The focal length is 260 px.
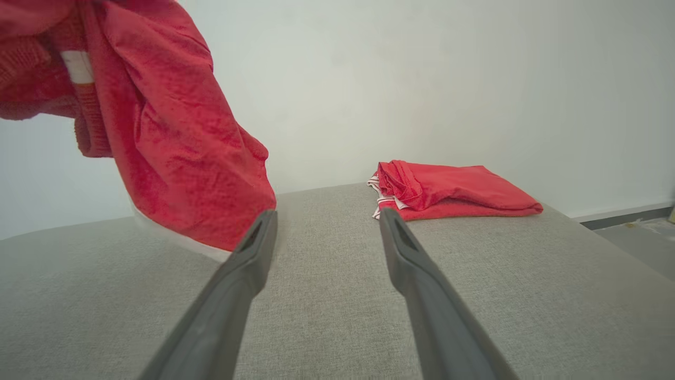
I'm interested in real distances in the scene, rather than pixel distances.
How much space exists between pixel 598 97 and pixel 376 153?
572 millimetres

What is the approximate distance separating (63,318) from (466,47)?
2.594 ft

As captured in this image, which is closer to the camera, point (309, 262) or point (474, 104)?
point (309, 262)

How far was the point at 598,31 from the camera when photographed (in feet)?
1.788

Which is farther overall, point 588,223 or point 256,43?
point 588,223

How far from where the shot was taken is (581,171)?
2.269 feet

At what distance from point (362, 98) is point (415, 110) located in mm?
127

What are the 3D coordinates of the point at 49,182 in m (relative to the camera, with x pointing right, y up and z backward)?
(-0.715, 0.062, -0.601)

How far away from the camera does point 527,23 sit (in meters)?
0.536

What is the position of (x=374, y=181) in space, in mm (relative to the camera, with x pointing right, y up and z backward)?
(66, 50, -478)

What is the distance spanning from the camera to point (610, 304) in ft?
0.695

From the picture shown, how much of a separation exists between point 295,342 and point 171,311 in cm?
13.2

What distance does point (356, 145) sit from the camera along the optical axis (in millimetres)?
624

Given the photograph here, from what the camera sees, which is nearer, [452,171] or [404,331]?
[404,331]

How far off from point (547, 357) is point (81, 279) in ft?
1.581

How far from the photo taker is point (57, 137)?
0.561 metres

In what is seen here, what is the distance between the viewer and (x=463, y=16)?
52.5 cm

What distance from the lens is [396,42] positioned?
0.539 m

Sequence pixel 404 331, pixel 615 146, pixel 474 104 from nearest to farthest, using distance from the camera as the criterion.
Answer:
1. pixel 404 331
2. pixel 474 104
3. pixel 615 146

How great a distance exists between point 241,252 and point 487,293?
236mm

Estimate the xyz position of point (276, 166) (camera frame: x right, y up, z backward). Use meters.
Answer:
(-0.153, 0.103, -0.630)

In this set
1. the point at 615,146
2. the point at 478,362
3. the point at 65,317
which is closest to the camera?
the point at 478,362

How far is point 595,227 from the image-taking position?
0.767m
